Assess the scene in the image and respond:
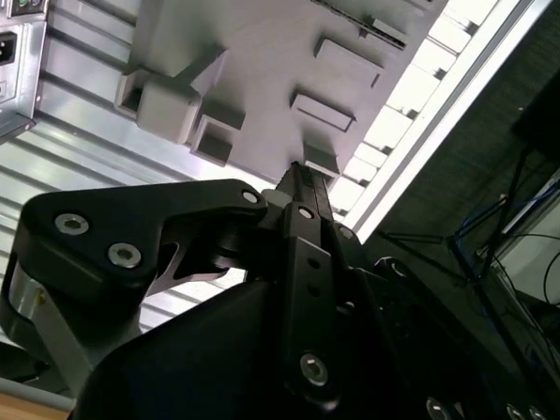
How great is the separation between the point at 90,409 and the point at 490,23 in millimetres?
362

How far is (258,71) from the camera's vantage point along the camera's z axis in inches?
12.41

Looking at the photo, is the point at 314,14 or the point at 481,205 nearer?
the point at 314,14

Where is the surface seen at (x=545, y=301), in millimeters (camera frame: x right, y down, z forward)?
(995, 341, 1388)

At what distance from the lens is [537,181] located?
48.78 inches

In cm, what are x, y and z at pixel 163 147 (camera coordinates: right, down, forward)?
(-11.4, -6.2, 36.2)

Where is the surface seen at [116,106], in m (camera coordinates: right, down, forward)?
(-0.132, -0.083, 0.296)

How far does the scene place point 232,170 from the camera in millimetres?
373

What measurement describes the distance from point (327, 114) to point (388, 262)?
226 mm

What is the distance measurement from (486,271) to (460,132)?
0.434 meters

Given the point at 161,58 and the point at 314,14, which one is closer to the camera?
the point at 314,14

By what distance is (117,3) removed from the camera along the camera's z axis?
11.72 inches

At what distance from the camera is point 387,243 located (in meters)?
1.373

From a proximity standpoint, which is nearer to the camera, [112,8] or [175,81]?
[175,81]

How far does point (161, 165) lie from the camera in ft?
1.221

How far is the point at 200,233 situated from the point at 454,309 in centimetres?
166.9

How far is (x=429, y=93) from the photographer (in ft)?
1.078

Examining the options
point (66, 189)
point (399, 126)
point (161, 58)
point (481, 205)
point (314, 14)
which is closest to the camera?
point (314, 14)

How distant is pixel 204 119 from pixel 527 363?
0.965 m

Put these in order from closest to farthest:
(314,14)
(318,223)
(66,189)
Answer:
(318,223), (314,14), (66,189)

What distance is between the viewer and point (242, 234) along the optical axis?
111 millimetres

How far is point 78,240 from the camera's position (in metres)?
0.071

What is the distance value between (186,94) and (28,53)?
0.212m
